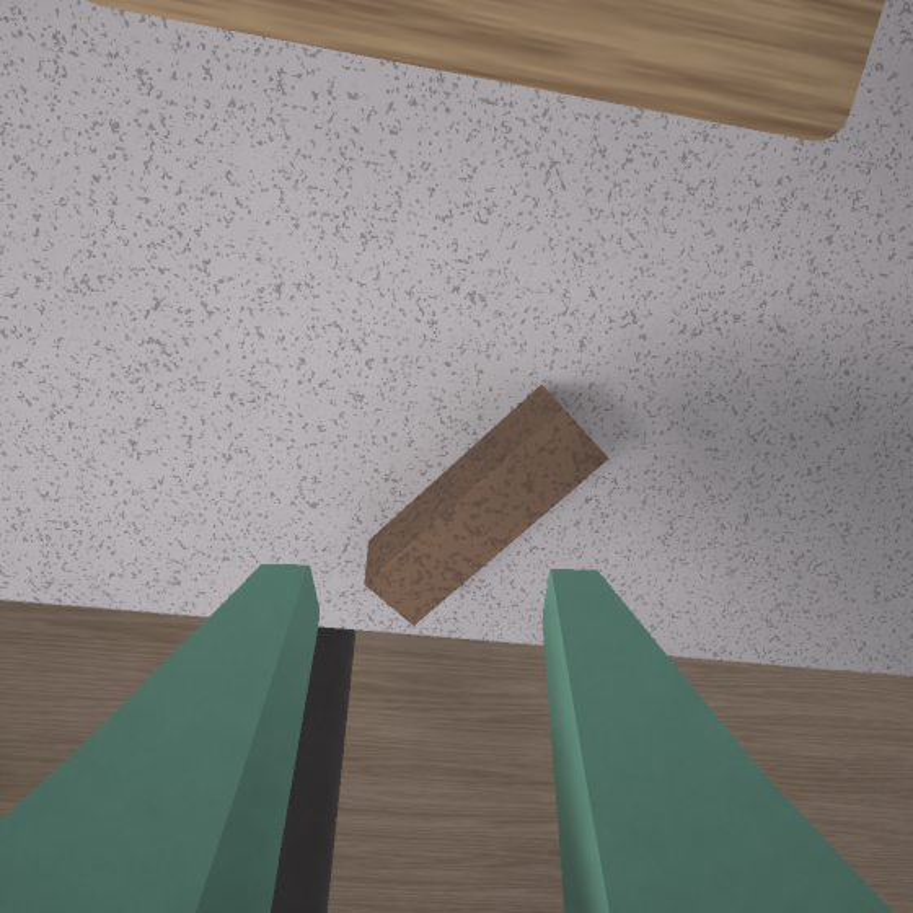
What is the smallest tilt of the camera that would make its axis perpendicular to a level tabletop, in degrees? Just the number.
21
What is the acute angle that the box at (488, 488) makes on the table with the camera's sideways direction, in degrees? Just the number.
43
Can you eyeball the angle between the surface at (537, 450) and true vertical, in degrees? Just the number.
90
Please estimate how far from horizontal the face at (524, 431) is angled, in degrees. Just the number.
89
